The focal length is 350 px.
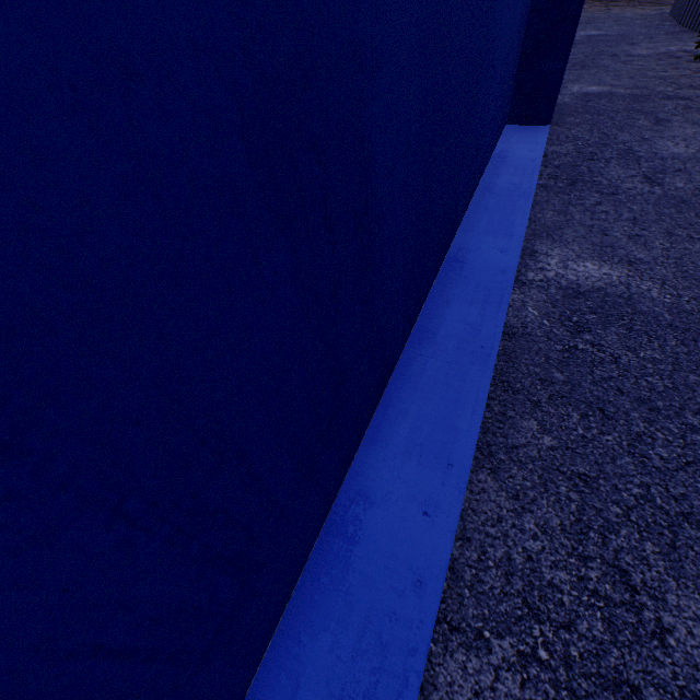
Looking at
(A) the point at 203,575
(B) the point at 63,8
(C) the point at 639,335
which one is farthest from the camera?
(C) the point at 639,335

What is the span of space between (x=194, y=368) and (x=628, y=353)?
88.5 inches

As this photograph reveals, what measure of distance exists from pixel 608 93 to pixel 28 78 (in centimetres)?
698

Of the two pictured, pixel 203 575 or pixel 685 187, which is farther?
pixel 685 187

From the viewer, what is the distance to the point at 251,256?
2.09ft

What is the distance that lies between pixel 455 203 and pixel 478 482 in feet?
6.10

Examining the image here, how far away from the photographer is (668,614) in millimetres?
1193

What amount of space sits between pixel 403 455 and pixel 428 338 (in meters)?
0.77

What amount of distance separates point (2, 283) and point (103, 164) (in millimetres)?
160

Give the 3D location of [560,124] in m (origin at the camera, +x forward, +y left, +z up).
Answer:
(4.35, -2.62, 2.81)

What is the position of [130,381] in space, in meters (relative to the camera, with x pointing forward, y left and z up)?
(0.47, 0.30, -0.04)

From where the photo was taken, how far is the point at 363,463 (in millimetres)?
1616

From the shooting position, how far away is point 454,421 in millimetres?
1712

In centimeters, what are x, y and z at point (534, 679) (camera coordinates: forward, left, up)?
(112, -59, -106)

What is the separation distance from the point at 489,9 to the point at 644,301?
75.7 inches

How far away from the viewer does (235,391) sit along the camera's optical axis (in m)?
0.69

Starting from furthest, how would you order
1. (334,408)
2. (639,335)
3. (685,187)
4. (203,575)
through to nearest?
(685,187) > (639,335) > (334,408) > (203,575)

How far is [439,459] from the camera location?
1591 mm

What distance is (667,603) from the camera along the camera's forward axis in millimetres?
1213

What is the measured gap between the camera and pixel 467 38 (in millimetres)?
1659

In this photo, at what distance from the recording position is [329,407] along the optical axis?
46.6 inches

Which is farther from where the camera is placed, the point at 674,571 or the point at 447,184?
the point at 447,184

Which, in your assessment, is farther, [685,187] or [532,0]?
[532,0]
